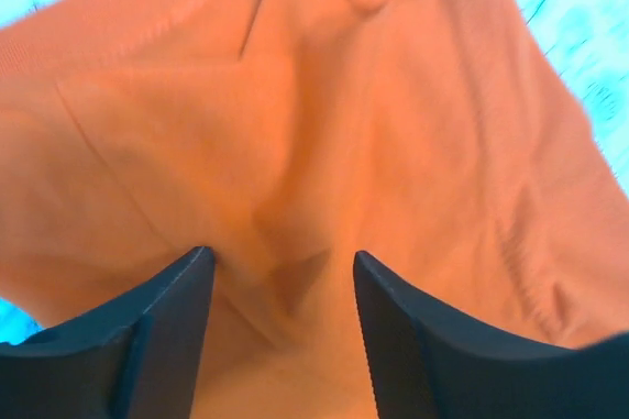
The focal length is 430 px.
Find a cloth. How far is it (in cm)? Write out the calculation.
Position in the image: (290, 106)
Edge pixels: (39, 322), (543, 56)
Size in the image = √((543 − 39)² + (322 − 56)²) = 570 px
True size ≈ 23.6 cm
Distance from the camera = focal length × true size / size in the image = 430 × 23.6 / 570 = 17.8 cm
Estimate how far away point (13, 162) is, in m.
0.147
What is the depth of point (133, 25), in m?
0.154
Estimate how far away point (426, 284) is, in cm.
18.7
